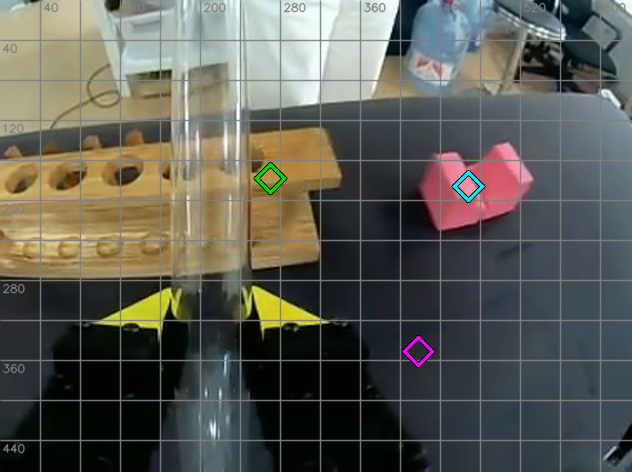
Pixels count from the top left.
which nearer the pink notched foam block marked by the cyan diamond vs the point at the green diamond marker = point at the green diamond marker
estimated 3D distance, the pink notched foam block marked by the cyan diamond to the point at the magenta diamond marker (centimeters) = 11.3
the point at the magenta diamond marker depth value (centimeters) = 21.7
